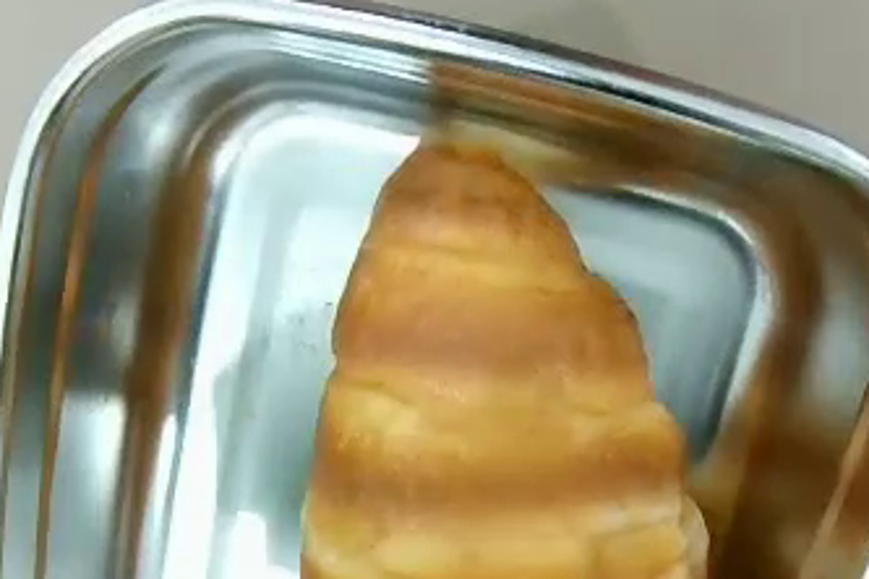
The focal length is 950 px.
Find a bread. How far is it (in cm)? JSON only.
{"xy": [507, 535], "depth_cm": 11.9}
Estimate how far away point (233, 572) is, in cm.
18.3
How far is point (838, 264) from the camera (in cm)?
13.2
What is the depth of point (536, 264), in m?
0.12
